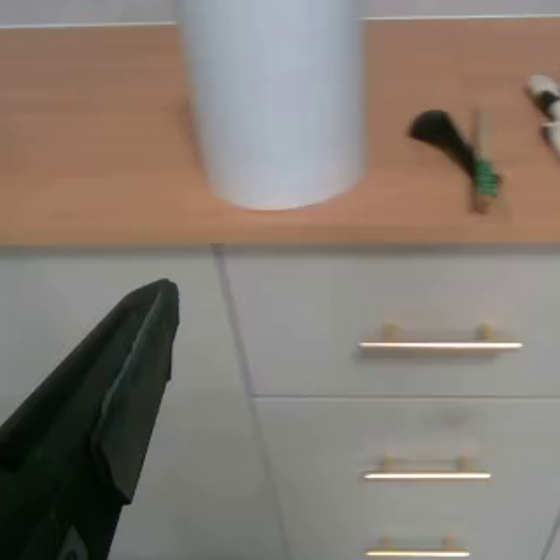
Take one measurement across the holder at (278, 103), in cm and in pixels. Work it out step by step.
Real size ≈ 13.0 cm
Edges: (195, 105), (362, 102)
Size in the image = √((362 - 195)² + (105 - 102)²) = 167 px
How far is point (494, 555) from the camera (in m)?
0.95
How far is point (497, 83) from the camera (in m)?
0.67
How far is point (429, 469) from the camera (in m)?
0.73
